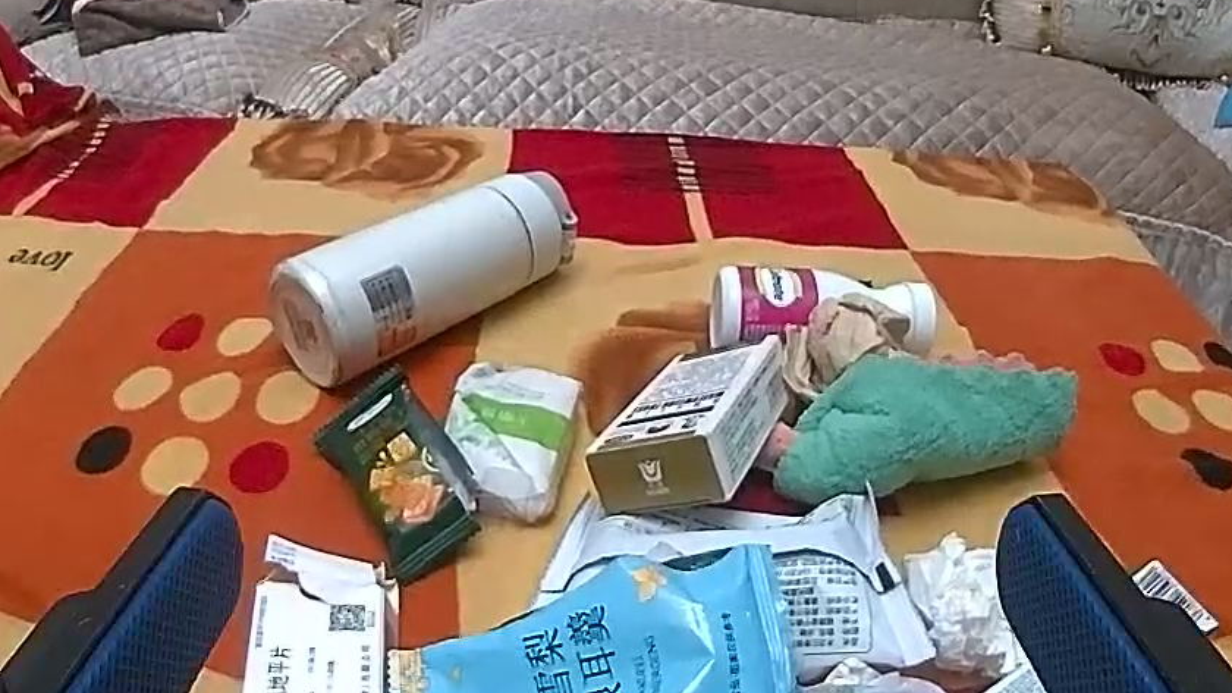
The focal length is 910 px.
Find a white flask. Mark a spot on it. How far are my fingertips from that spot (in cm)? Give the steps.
Where the fingertips would meet: pixel (618, 491), depth: about 13.1 cm
White flask: pixel (421, 297), depth: about 42.1 cm
Forward = object depth - fingertip depth = 42.1 - 13.1 = 29.0 cm
Right of the fingertips: about -9.4 cm
Down from the fingertips: about -1.5 cm
Total distance = sqrt(forward^2 + right^2 + down^2) = sqrt(29.0^2 + (-9.4)^2 + (-1.5)^2) = 30.5 cm
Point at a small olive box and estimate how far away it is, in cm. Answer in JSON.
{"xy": [685, 429], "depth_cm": 31.3}
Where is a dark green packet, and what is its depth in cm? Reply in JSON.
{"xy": [399, 473], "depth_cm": 33.3}
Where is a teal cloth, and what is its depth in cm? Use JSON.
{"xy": [927, 422], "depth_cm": 32.8}
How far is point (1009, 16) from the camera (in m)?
1.500
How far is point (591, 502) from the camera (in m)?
0.345
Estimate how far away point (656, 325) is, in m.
0.473
